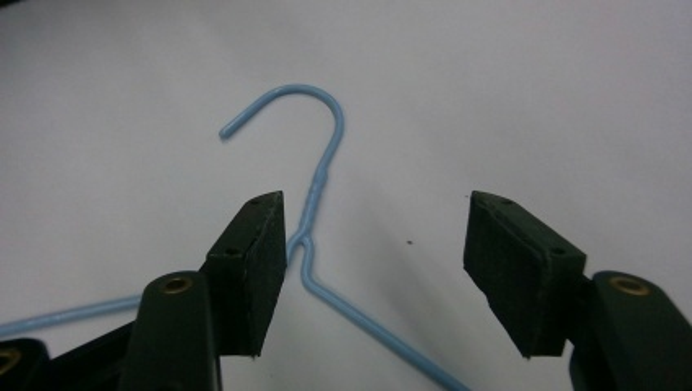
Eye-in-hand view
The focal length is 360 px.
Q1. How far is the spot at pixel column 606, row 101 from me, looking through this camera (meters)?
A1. 0.181

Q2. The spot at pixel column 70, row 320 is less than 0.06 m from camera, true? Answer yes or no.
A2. No

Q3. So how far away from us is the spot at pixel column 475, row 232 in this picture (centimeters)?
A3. 9.3

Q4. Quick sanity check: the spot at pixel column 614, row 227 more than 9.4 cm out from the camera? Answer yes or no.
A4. Yes

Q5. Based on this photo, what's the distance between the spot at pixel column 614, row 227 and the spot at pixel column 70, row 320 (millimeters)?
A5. 233

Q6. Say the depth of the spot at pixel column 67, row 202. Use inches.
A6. 6.5

